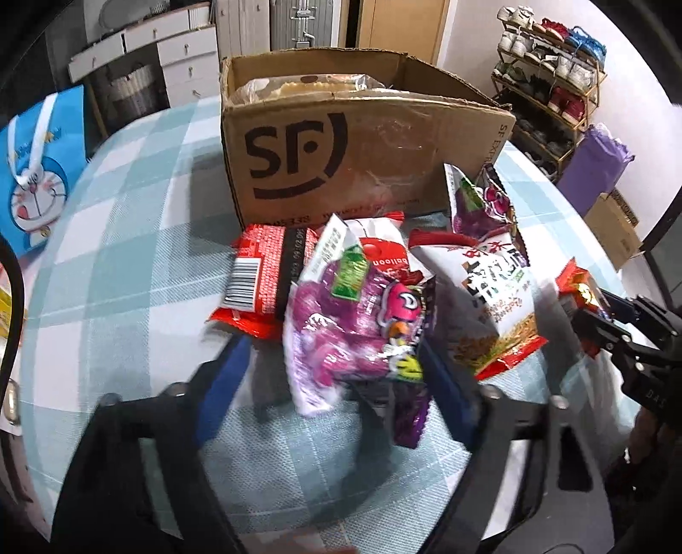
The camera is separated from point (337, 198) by 211 mm.
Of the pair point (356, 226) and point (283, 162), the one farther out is point (356, 226).
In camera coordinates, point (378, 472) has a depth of 137 mm.
